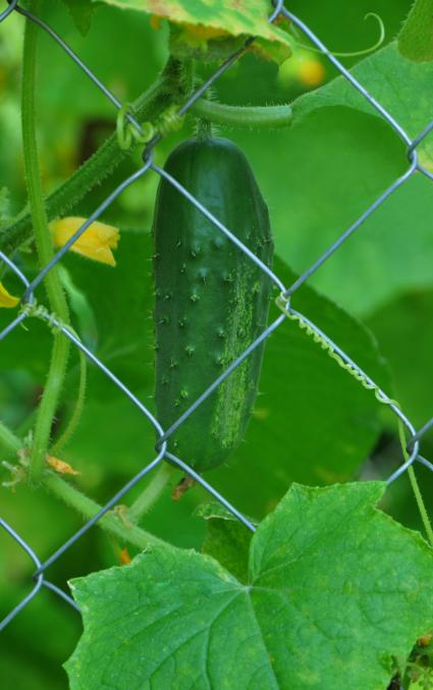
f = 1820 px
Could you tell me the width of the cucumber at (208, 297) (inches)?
1.3 in
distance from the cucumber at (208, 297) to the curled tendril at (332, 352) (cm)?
5.0 cm
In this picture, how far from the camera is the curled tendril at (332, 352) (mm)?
516 mm
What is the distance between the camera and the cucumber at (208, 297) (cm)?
54.6 cm
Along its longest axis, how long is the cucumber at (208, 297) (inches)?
4.0 in
